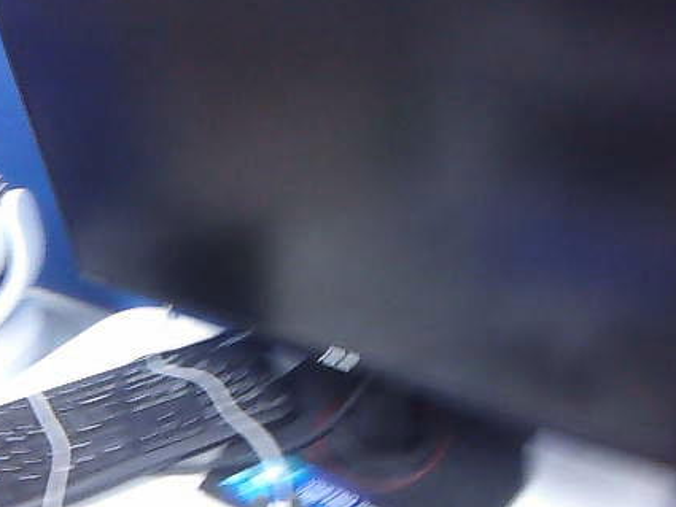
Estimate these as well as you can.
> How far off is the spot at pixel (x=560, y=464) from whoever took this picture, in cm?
Approximately 64.6 centimeters
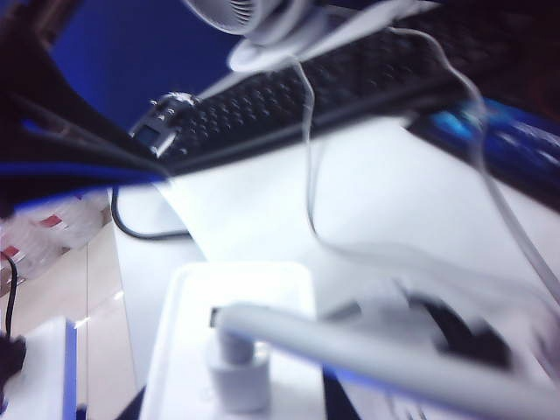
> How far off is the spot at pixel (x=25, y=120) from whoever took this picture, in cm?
Approximately 16.3 centimeters
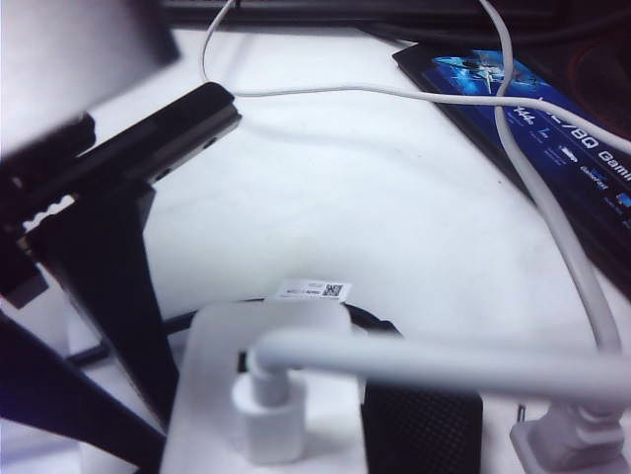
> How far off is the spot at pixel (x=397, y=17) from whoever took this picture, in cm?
Approximately 31.7 centimeters
